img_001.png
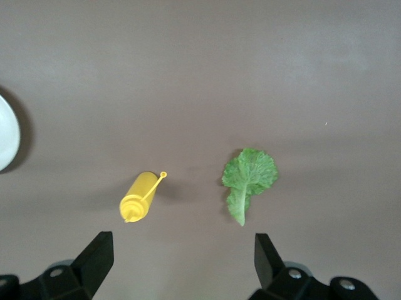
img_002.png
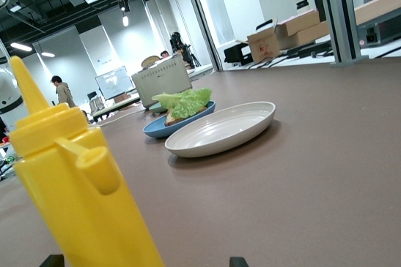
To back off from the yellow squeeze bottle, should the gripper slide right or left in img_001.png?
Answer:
right
